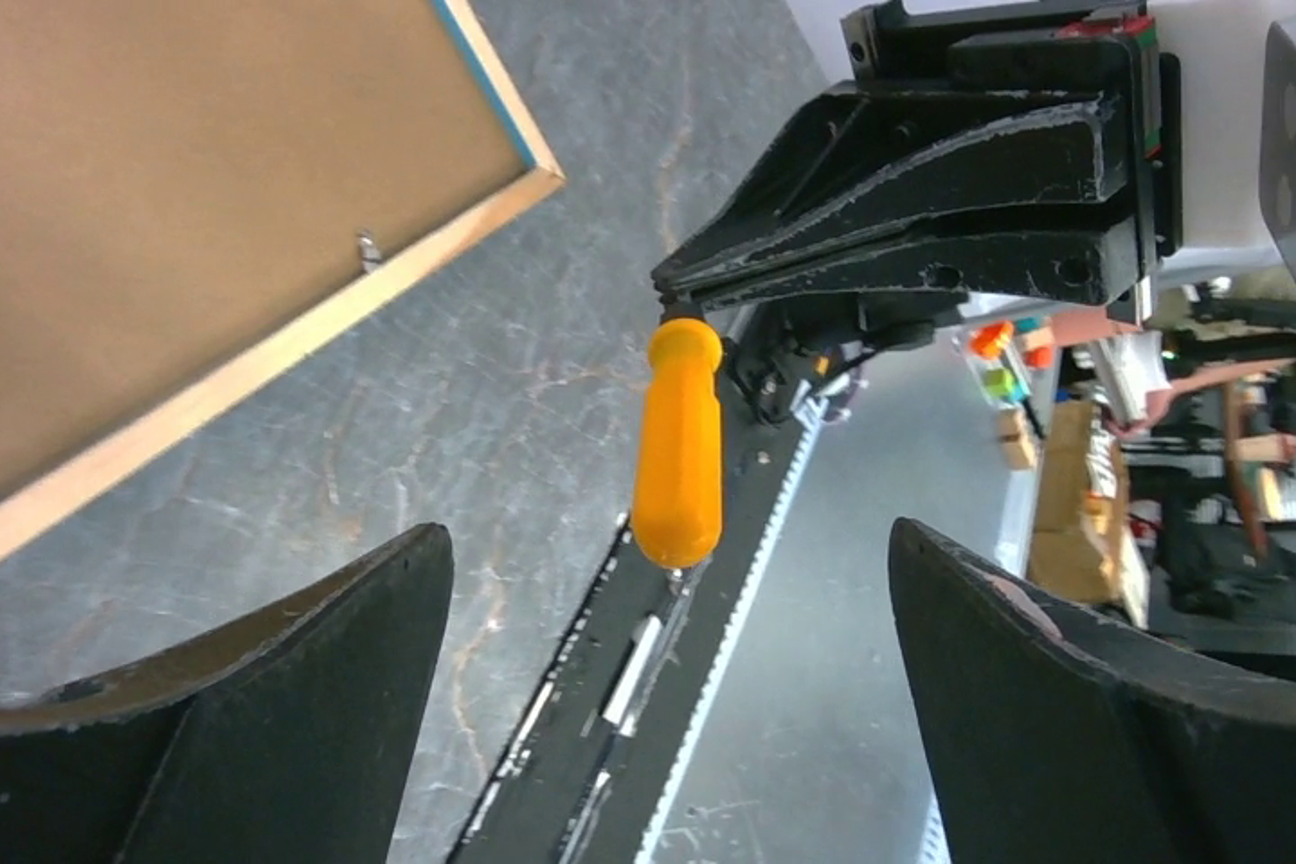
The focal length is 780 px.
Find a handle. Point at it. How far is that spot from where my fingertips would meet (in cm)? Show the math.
Where the fingertips would meet: pixel (664, 532), depth: about 14.9 cm
Handle: pixel (675, 508), depth: about 15.2 cm
Ahead = object depth - fingertip depth = 15.2 - 14.9 = 0.3 cm
Right of the fingertips: about 0.2 cm
Down from the fingertips: about -0.4 cm
Total distance = sqrt(ahead^2 + right^2 + down^2) = sqrt(0.3^2 + 0.2^2 + (-0.4)^2) = 0.5 cm
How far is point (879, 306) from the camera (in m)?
0.550
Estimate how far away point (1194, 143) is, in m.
0.179
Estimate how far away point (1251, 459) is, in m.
3.469
